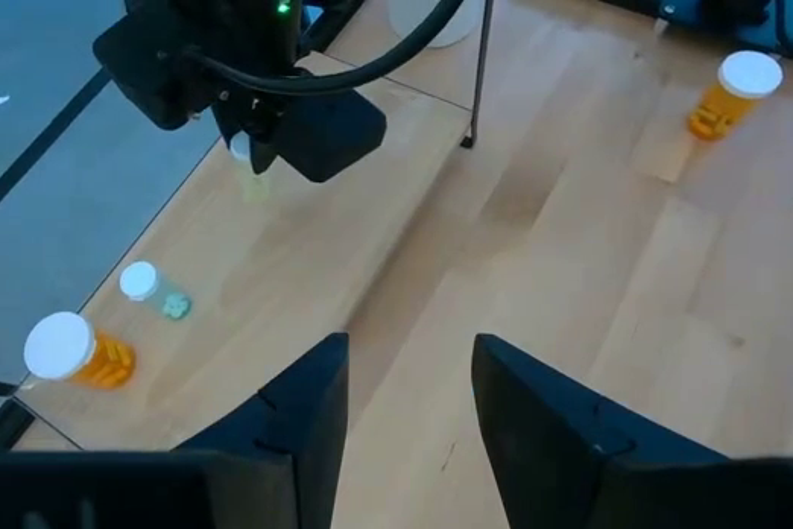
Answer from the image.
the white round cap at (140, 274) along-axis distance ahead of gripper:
22.7 cm
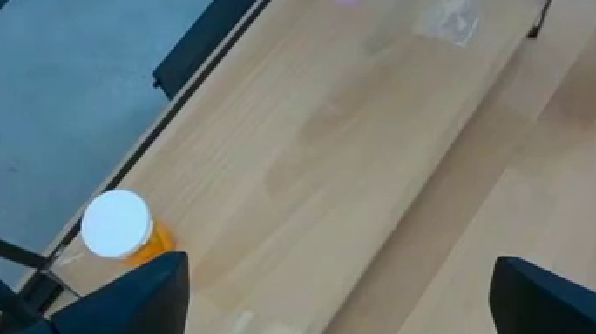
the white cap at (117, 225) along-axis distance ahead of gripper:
23.9 cm
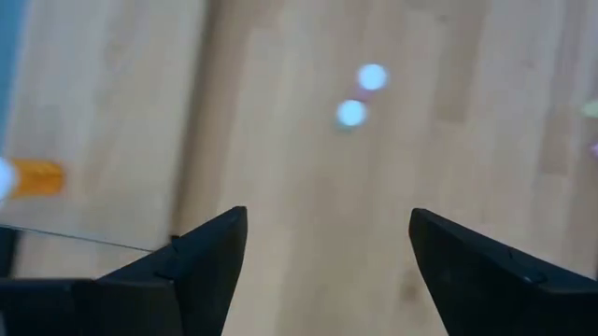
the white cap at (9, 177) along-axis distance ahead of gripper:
15.6 cm
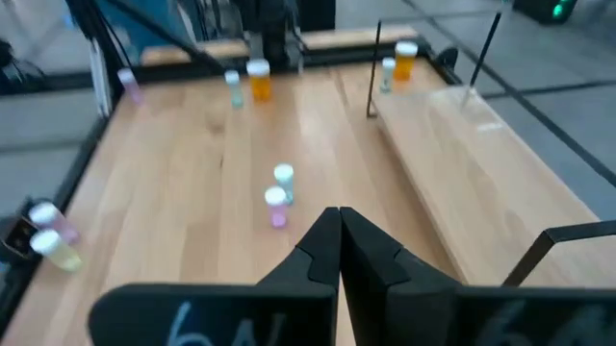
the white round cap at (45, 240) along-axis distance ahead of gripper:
21.2 cm
